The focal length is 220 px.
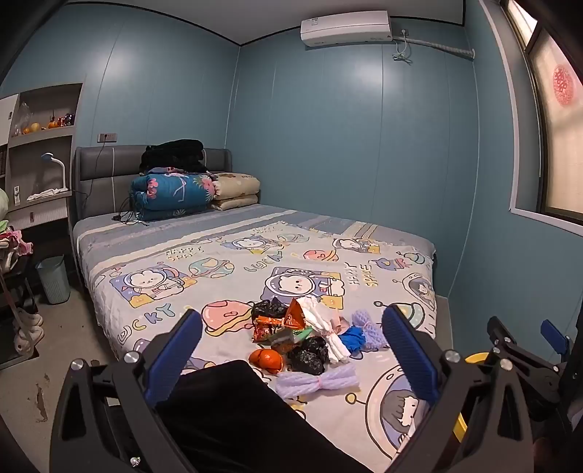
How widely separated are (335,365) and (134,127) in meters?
2.333

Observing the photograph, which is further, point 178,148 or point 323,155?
point 323,155

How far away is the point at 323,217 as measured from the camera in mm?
1911

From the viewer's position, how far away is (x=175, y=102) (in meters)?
1.741

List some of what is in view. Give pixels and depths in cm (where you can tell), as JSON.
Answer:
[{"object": "cartoon bed sheet", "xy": [226, 262], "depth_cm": 86.4}, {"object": "blue scrap", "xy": [353, 336], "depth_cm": 45.3}, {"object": "pale blue waste basket", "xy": [54, 278]}]

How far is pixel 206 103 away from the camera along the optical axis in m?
2.076

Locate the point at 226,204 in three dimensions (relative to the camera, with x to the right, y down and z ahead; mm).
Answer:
(-584, -387, 1927)

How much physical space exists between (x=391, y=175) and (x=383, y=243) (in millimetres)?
749

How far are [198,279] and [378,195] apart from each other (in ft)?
5.157

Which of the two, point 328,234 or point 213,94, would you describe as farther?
point 213,94

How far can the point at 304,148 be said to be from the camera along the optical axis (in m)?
2.008

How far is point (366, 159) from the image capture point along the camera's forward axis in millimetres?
1731

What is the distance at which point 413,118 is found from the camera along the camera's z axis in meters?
1.413

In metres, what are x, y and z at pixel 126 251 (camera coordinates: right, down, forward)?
(-0.781, 0.020, 0.850)

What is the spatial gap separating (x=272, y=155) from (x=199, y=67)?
146.1 cm

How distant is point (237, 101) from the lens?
228.6 centimetres

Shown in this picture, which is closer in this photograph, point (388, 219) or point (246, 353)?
point (246, 353)

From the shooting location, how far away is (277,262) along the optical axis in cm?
91.3
